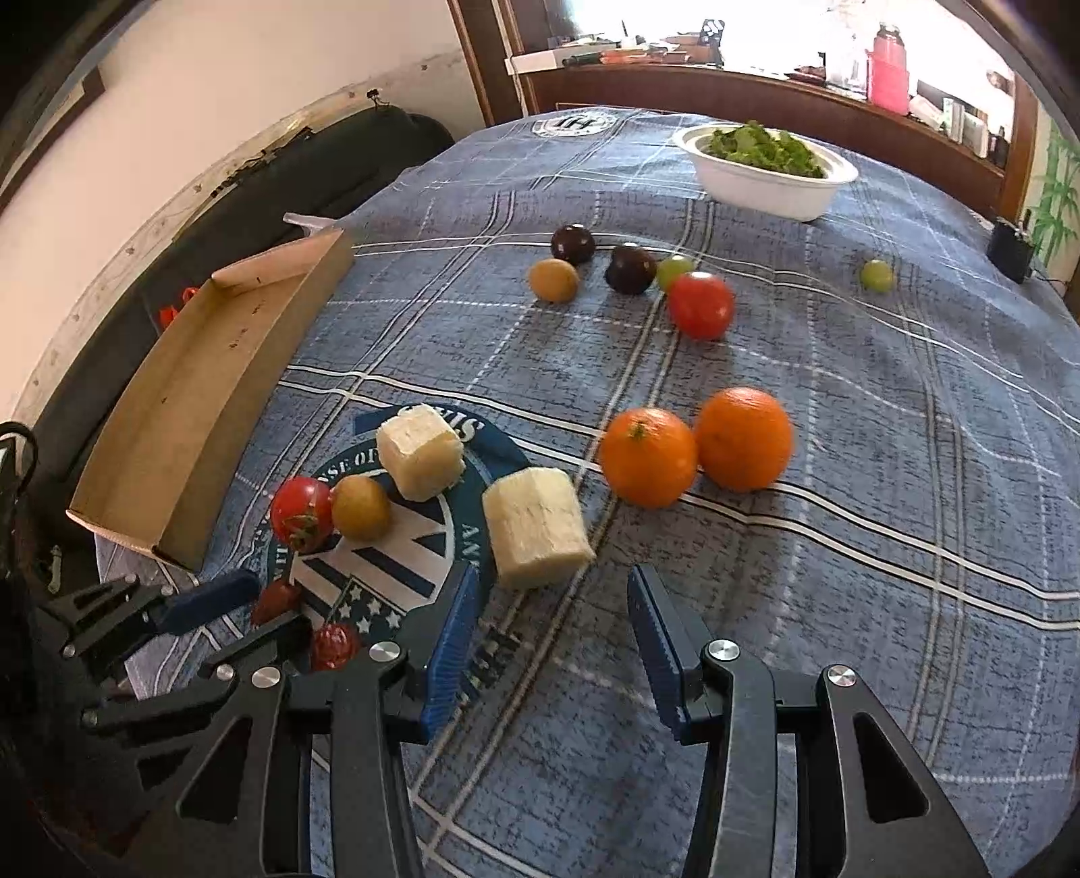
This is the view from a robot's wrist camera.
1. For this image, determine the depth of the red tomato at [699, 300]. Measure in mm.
172 millimetres
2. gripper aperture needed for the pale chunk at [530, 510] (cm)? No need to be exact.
3 centimetres
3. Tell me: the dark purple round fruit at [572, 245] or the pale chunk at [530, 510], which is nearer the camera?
the pale chunk
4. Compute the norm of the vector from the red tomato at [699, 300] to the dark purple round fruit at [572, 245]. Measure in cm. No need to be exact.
10 centimetres
